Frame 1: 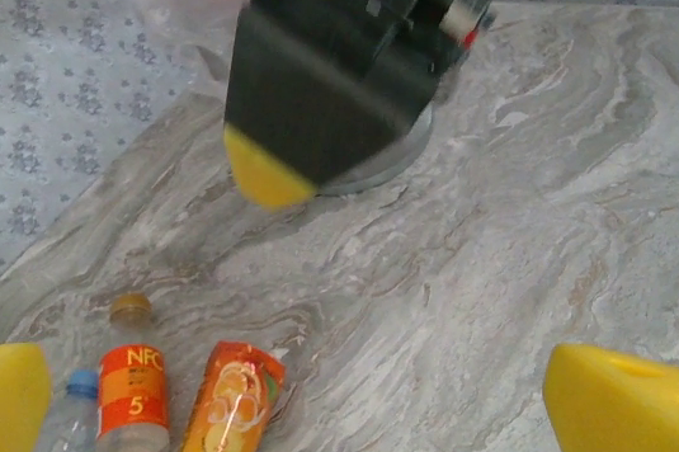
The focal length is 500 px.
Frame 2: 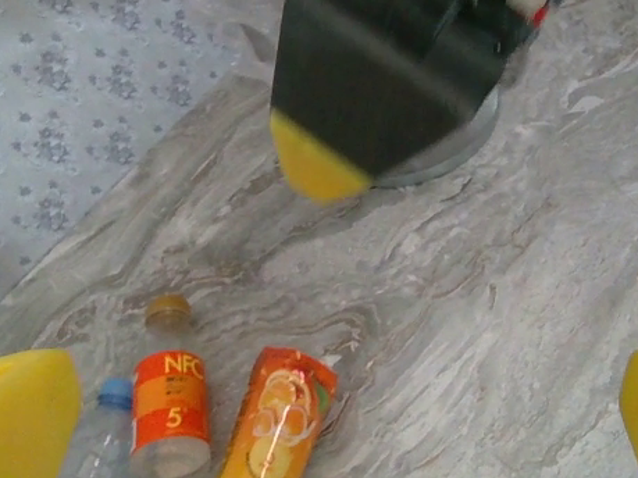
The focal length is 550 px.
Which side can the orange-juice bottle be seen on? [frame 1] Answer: left
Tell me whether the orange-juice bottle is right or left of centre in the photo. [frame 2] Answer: left
